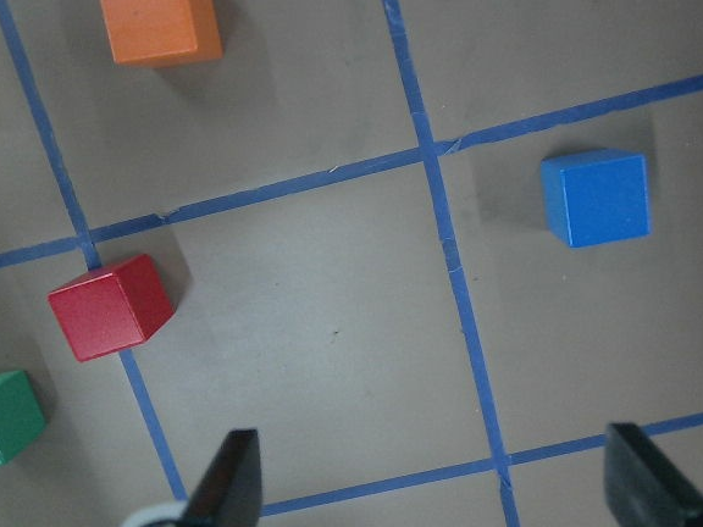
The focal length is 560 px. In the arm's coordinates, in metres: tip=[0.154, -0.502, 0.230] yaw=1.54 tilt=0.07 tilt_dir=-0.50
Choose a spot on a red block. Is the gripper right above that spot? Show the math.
Red block: at (109, 310)
Spot straight below the gripper: (416, 263)
Offset right in the picture: about -0.195 m
Offset up in the picture: about -0.018 m
Picture right, in the arm's axes = (cos(yaw), sin(yaw)) = (cos(1.54), sin(1.54)) = (0.031, 1.000)
Picture up, in the arm's axes = (-sin(yaw), cos(yaw)) = (-1.000, 0.031)
Move = offset right * picture right + offset up * picture up = -0.195 * (0.031, 1.000) + (-0.018) * (-1.000, 0.031) = (0.012, -0.196) m
Target = tip + move = (0.154, -0.502) + (0.012, -0.196) = (0.166, -0.698) m
Length of the move = sqrt(0.012^2 + (-0.196)^2) = 0.196 m
Lined up (within 0.02 m)? 0.196 >= 0.02, so no
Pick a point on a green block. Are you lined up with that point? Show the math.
Green block: at (20, 422)
Spot straight below the gripper: (416, 263)
Offset right in the picture: about -0.285 m
Offset up in the picture: about -0.111 m
Picture right, in the arm's axes = (cos(yaw), sin(yaw)) = (cos(1.54), sin(1.54)) = (0.031, 1.000)
Picture up, in the arm's axes = (-sin(yaw), cos(yaw)) = (-1.000, 0.031)
Move = offset right * picture right + offset up * picture up = -0.285 * (0.031, 1.000) + (-0.111) * (-1.000, 0.031) = (0.102, -0.288) m
Target = tip + move = (0.154, -0.502) + (0.102, -0.288) = (0.256, -0.790) m
Length of the move = sqrt(0.102^2 + (-0.288)^2) = 0.306 m
Lined up (within 0.02 m)? 0.306 >= 0.02, so no
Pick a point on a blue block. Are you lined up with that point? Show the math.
Blue block: at (594, 188)
Spot straight below the gripper: (416, 263)
Offset right in the picture: about 0.103 m
Offset up in the picture: about 0.055 m
Picture right, in the arm's axes = (cos(yaw), sin(yaw)) = (cos(1.54), sin(1.54)) = (0.031, 1.000)
Picture up, in the arm's axes = (-sin(yaw), cos(yaw)) = (-1.000, 0.031)
Move = offset right * picture right + offset up * picture up = 0.103 * (0.031, 1.000) + 0.055 * (-1.000, 0.031) = (-0.052, 0.105) m
Target = tip + move = (0.154, -0.502) + (-0.052, 0.105) = (0.102, -0.397) m
Length of the move = sqrt((-0.052)^2 + 0.105^2) = 0.117 m
Lined up (within 0.02 m)? 0.117 >= 0.02, so no
